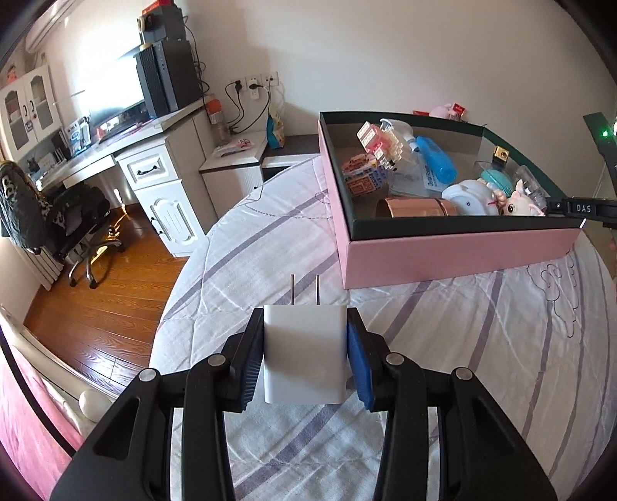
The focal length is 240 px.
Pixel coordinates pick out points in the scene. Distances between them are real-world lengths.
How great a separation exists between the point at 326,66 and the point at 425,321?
1.254 m

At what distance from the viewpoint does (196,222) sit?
1.015 m

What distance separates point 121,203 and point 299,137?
5.396 feet

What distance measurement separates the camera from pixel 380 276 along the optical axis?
14.9 cm

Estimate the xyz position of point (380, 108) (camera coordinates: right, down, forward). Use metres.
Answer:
(0.421, -0.785, 1.060)

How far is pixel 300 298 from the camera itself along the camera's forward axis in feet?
0.509

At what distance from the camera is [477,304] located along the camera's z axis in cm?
13.6

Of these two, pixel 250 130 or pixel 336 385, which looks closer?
pixel 336 385

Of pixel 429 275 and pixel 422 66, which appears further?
pixel 422 66

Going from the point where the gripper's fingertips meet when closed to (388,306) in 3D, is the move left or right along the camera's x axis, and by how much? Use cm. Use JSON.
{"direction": "right", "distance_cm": 5.6}

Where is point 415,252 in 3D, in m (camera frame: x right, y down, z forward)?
(0.069, -0.001, 0.133)

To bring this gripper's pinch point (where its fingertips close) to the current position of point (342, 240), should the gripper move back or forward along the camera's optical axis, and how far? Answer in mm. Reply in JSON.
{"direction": "forward", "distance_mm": 21}

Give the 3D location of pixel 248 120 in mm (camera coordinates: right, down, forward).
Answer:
(-295, -726, 1125)

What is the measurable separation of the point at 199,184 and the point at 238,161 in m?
0.216

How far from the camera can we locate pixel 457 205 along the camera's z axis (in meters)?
0.146

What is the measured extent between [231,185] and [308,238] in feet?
3.148

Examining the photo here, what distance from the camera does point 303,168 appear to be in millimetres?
279

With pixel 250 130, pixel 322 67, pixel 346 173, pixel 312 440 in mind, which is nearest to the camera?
pixel 312 440

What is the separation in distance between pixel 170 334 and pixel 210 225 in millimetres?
1068

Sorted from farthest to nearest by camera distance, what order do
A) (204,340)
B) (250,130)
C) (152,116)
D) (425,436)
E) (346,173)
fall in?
(250,130) > (152,116) > (346,173) > (204,340) > (425,436)

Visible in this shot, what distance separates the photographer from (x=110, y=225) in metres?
1.451

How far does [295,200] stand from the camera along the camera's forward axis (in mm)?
230

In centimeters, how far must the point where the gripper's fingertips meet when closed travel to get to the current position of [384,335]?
5.2

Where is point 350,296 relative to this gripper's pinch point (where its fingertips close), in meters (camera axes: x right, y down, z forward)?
(0.032, -0.006, 0.024)

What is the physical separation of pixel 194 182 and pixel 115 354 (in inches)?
36.68

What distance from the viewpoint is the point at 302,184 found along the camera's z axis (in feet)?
0.823

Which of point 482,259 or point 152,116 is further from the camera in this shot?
point 152,116
